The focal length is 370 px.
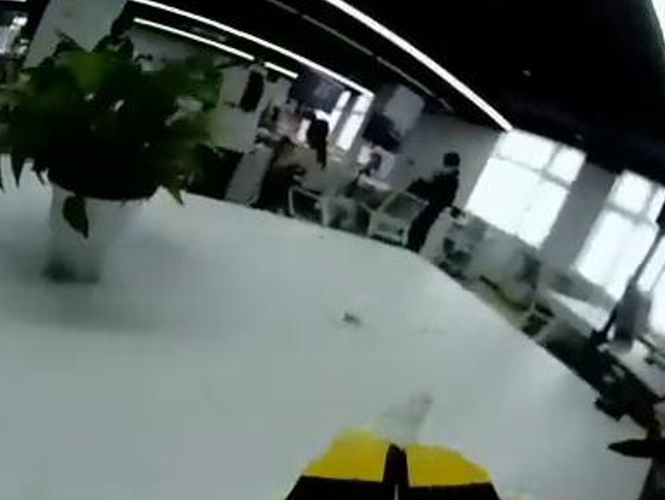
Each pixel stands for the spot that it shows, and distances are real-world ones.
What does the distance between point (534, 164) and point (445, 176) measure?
2.42m

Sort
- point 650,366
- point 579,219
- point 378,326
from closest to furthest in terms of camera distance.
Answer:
point 378,326
point 650,366
point 579,219

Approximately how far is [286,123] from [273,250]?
2.83 metres

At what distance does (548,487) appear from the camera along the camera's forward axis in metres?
0.37

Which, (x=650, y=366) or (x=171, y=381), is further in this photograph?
(x=650, y=366)

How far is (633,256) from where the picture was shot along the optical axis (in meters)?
3.51

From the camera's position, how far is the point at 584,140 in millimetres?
4019

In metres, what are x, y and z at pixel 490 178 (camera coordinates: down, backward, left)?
(-1.193, -5.438, -2.509)

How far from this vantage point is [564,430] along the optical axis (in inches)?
21.05

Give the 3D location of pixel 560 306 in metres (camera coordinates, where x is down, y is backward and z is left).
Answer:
(0.363, -2.055, -1.499)

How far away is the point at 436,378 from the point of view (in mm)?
583

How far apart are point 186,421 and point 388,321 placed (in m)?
0.49

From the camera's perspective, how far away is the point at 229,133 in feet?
8.33

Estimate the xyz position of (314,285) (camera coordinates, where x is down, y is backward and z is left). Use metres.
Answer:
(0.073, -0.758, 0.038)

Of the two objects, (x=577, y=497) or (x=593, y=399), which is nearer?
(x=577, y=497)

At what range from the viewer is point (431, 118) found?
6.60 m

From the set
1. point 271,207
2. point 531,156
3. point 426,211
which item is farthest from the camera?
point 531,156

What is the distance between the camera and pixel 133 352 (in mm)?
367

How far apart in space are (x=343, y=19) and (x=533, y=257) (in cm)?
435.2

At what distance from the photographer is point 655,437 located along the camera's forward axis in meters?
0.24

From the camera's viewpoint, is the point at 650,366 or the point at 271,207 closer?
the point at 650,366

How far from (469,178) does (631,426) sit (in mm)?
5591

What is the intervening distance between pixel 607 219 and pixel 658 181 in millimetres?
995
